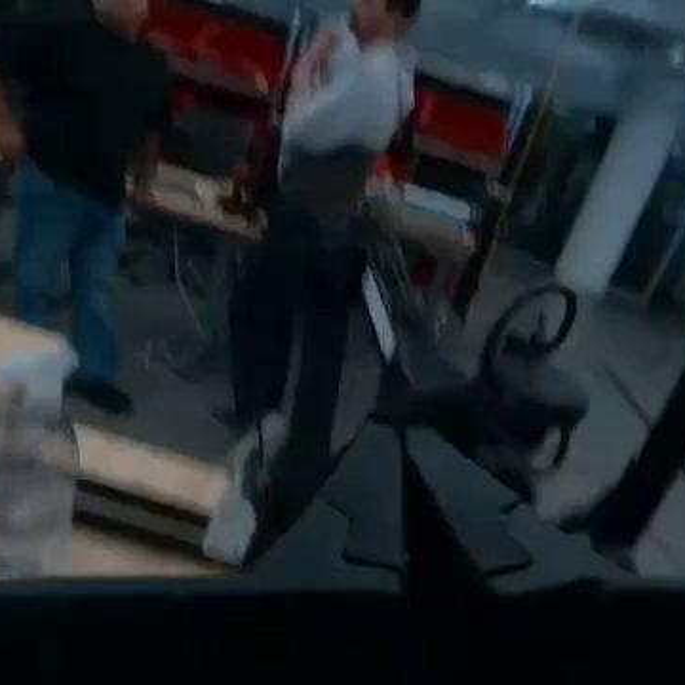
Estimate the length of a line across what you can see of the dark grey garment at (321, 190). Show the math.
Actual span ≈ 30.1 cm
Edges: (281, 179), (360, 201)
Span in pixels = sqrt((360 - 281)^2 + (201 - 179)^2) = 82 px
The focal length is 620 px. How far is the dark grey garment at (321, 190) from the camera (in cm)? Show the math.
Depth = focal length * actual span / span in pixels = 620 * 30.1 / 82 = 227.6 cm
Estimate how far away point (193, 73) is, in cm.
417.4
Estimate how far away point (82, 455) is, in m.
0.849
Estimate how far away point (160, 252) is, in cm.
411.6
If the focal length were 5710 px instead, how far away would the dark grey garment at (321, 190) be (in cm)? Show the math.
Depth = focal length * actual span / span in pixels = 5710 * 30.1 / 82 = 2096.0 cm
